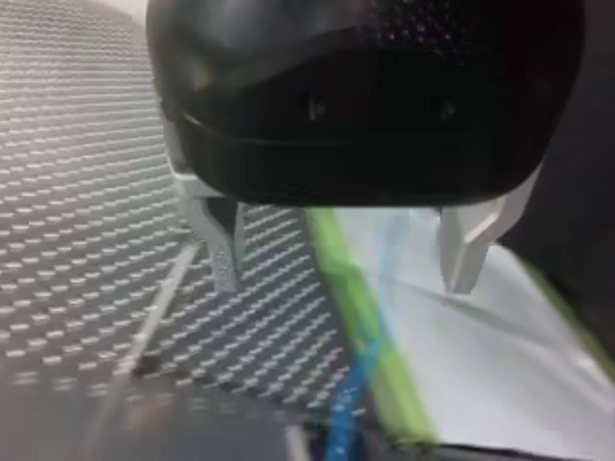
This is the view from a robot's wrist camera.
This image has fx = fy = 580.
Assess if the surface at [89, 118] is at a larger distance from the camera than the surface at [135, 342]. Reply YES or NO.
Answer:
YES
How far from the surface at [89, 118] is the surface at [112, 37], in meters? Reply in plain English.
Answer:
Somewhere around 0.229 meters.
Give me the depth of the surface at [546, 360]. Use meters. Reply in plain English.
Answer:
About 0.694 meters from the camera.
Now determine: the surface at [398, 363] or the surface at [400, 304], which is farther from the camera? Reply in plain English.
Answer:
That would be the surface at [400, 304].
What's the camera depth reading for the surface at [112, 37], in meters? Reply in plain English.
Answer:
Close to 0.749 meters.
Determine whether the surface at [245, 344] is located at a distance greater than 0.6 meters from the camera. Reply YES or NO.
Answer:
NO
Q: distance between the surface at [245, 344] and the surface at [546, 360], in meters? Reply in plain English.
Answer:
The distance is about 0.429 meters.
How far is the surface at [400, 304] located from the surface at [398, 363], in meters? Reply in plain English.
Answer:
That's roughly 0.100 meters.
